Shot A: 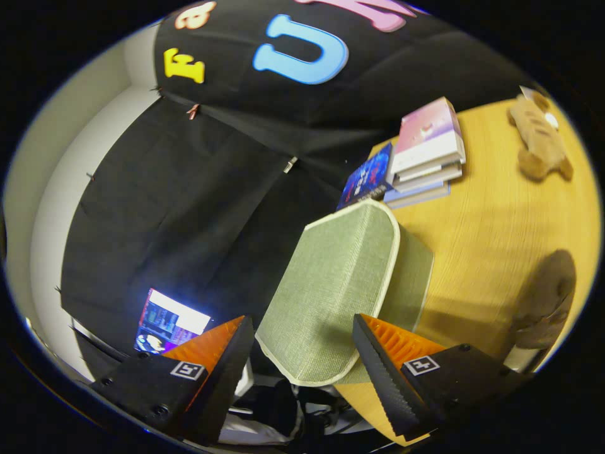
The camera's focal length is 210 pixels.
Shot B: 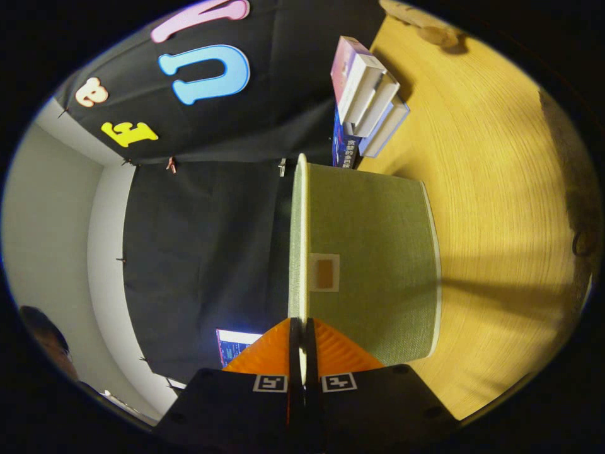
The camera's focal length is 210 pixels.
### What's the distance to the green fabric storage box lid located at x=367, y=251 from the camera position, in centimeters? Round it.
20 cm

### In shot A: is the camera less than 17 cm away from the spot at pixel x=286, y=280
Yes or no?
no

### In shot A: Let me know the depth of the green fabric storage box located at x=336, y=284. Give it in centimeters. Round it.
22 cm

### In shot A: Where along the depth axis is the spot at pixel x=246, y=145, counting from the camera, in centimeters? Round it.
106 cm

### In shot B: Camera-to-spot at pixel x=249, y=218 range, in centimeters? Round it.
105 cm

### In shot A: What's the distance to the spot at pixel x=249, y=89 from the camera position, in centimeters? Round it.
72 cm

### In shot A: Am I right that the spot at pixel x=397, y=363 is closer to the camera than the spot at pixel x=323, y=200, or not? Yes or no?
yes

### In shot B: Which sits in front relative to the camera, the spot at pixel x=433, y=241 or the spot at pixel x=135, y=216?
the spot at pixel x=433, y=241

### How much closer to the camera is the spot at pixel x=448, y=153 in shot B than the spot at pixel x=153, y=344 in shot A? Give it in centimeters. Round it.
47 cm

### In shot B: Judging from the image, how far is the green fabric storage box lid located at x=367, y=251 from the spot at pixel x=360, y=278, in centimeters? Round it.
3 cm

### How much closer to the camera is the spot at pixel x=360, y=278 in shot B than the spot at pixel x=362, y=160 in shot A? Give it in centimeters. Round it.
77 cm

